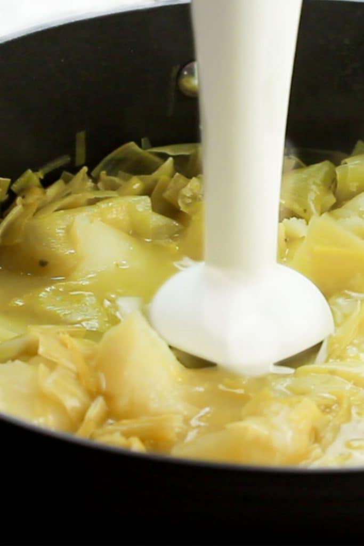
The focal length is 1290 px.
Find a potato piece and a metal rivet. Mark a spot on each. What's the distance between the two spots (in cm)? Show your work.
Potato piece: at (262, 434), depth ≈ 36.8 cm
Metal rivet: at (188, 80), depth ≈ 53.0 cm
Difference across the image ≈ 12.7 cm
Depth difference = 53.0 - 36.8 = 16.2 cm
Straight-line distance = √(difference across the image² + depth difference²) = √(12.7² + 16.2²) = 20.6 cm
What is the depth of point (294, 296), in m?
0.431
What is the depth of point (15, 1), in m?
0.605
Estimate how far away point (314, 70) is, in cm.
53.3
